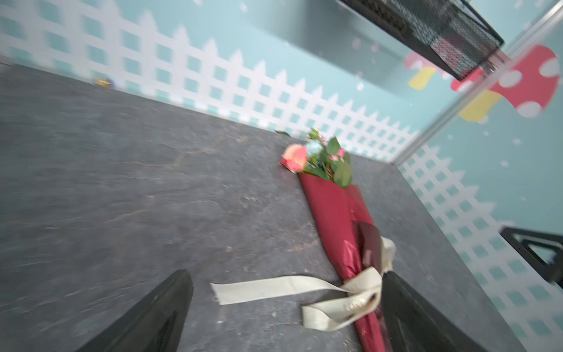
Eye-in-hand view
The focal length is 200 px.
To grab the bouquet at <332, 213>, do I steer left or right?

right

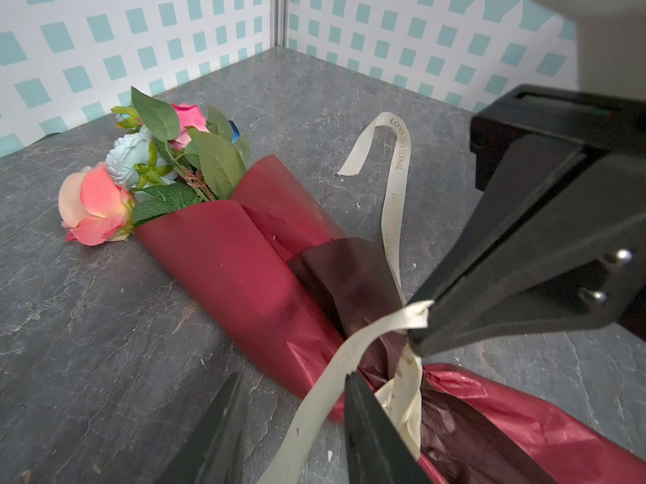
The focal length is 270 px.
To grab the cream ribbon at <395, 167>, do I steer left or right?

right

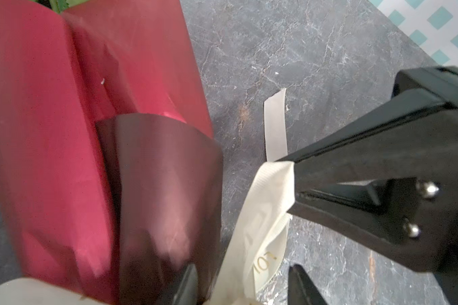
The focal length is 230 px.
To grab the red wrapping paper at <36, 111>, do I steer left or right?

left

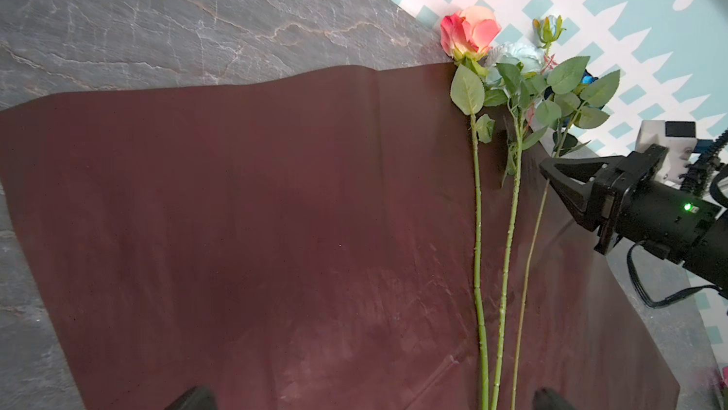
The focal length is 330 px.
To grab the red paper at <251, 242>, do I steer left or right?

left

